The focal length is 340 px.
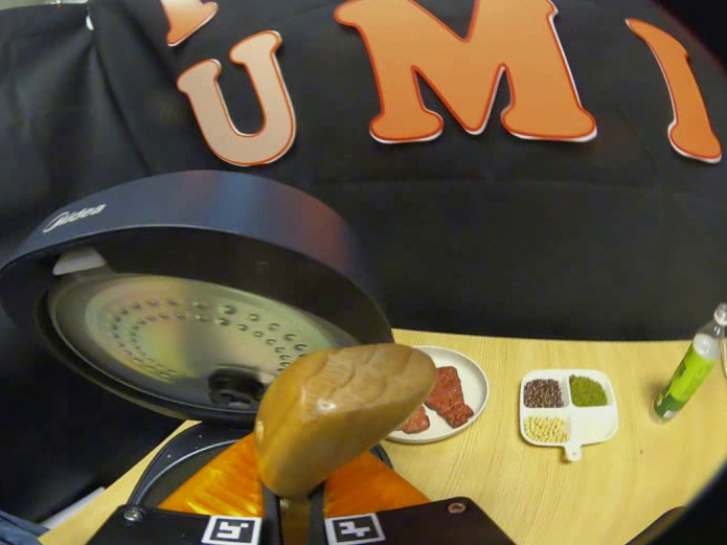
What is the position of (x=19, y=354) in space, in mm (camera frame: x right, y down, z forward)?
(-821, 236, 472)

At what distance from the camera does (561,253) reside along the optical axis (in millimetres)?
511

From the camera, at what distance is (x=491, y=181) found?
1.617 feet

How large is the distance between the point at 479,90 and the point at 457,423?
0.531 meters

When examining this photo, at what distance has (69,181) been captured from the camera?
611 millimetres

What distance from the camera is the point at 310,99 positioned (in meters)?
0.492

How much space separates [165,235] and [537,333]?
67.5 centimetres

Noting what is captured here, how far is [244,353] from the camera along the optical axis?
0.165 m

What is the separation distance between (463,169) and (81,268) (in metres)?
0.519

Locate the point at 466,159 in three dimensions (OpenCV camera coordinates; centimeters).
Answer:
(16.8, -19.6, 48.6)

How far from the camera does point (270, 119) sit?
53.0 centimetres

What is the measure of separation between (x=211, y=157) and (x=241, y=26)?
1.072 feet

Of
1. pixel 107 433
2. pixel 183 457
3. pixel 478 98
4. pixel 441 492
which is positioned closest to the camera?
pixel 183 457

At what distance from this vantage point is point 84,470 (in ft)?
1.758

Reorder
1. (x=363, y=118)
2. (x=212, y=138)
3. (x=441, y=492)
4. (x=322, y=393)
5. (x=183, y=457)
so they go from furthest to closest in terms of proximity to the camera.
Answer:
(x=212, y=138)
(x=363, y=118)
(x=441, y=492)
(x=183, y=457)
(x=322, y=393)

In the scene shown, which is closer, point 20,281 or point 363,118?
point 20,281

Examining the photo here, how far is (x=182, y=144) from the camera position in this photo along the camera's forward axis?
617mm

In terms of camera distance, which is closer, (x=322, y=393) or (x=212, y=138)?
(x=322, y=393)

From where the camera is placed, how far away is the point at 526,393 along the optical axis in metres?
0.440

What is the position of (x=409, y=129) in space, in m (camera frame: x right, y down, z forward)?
(0.082, -0.249, 0.479)

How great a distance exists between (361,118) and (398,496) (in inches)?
21.34

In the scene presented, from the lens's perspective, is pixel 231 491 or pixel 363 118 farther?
pixel 363 118

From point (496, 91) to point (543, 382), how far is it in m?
0.496
